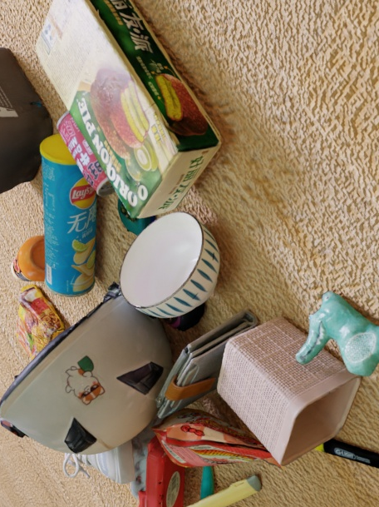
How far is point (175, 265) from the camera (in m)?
0.794
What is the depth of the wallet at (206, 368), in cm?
83.8
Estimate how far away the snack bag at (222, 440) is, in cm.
84.8
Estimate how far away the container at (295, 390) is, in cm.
76.0
